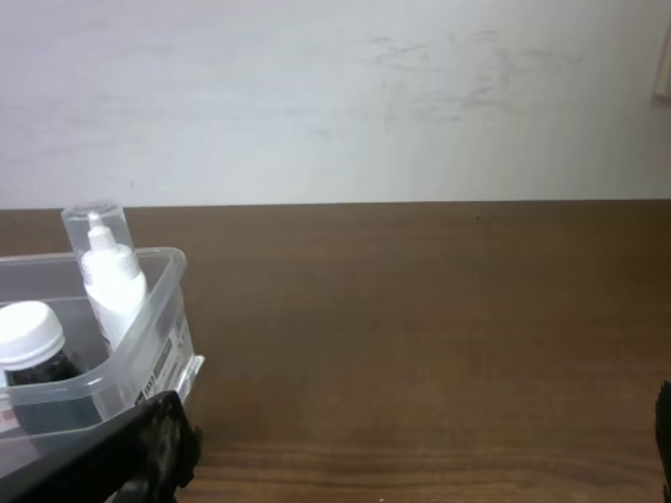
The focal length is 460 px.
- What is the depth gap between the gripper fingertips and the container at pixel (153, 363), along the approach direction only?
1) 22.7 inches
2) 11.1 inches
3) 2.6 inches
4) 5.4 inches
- 4)
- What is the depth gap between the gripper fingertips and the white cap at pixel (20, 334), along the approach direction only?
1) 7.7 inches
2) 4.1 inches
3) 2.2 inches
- 2)
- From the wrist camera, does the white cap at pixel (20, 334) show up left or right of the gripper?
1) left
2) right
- 1)
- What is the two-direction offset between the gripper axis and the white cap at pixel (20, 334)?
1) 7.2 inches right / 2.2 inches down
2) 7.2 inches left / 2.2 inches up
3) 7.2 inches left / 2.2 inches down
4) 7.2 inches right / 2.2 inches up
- 3)
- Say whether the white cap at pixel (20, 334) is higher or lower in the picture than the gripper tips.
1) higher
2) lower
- 1)
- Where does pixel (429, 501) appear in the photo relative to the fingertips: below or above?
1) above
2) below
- 2)
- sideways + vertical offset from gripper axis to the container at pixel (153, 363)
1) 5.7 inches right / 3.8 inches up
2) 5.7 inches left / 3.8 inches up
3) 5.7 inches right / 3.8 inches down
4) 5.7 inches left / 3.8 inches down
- 4)
